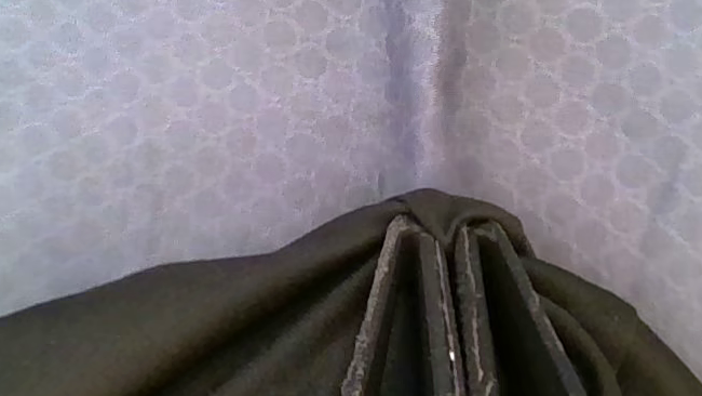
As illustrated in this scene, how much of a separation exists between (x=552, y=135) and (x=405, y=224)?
4.1 cm

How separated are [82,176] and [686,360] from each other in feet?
0.450

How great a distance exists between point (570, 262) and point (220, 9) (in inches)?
3.71

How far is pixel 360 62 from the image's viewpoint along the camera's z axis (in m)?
0.157

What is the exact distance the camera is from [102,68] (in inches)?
6.38

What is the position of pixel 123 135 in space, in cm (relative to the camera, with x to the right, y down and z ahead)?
(-5.1, -1.4, 16.1)

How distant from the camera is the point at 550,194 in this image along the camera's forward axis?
0.146 m

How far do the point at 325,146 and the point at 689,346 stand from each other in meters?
0.088

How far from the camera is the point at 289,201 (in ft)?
0.513

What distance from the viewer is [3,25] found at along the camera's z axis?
0.166 m

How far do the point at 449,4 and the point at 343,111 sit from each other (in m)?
0.032

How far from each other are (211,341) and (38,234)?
5.7 cm

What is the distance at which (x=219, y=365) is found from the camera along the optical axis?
134 mm

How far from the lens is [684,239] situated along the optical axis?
0.140m

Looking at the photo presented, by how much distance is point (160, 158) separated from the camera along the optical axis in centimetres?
15.9

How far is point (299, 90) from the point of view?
0.158 m

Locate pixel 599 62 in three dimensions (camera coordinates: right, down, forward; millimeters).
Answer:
(53, -29, 147)

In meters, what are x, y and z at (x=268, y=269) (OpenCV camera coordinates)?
(-0.016, 0.014, 0.134)
